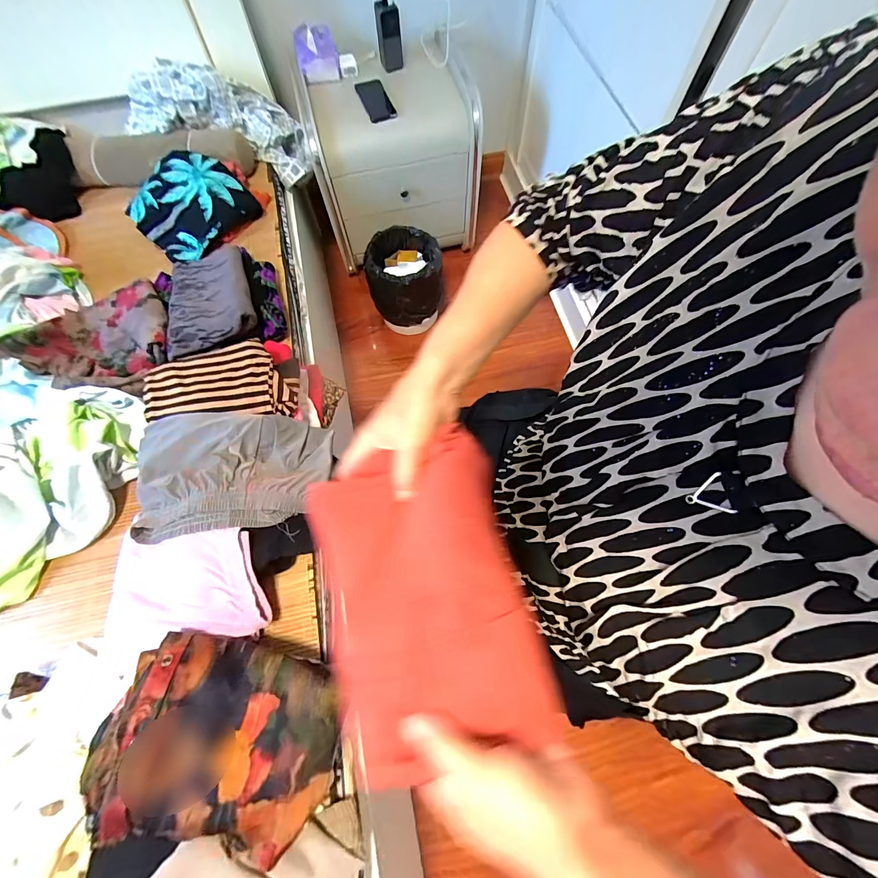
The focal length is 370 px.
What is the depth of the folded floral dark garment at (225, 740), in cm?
46.8
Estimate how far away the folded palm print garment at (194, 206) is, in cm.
93.3
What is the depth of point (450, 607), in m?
0.262
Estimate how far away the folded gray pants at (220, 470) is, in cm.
58.6
